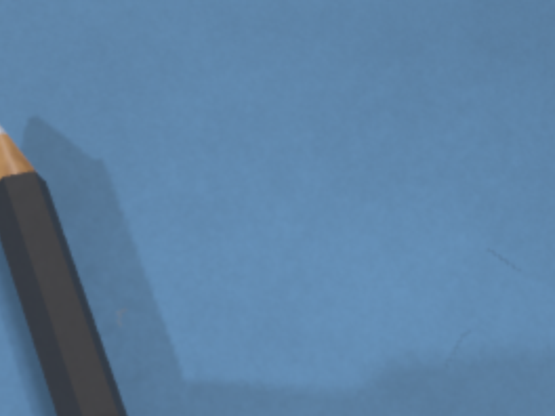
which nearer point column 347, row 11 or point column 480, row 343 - Point column 480, row 343.
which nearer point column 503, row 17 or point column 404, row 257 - Point column 404, row 257.
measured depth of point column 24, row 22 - 16.4 cm.
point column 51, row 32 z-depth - 16.5 cm.
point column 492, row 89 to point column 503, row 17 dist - 1.7 cm.
